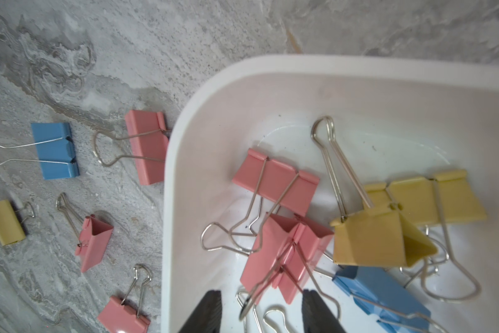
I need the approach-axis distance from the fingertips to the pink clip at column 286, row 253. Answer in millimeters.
32 mm
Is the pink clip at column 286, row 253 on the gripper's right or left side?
right
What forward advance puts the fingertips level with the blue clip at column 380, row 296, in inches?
0.8 in
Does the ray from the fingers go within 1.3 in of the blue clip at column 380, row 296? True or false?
false
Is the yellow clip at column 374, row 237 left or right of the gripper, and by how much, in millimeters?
54 mm to the right
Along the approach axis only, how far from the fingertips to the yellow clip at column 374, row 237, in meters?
0.019 m
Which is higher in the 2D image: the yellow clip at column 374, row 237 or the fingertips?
the yellow clip at column 374, row 237
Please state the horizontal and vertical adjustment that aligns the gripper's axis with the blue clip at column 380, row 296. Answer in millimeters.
68 mm to the right / 22 mm down
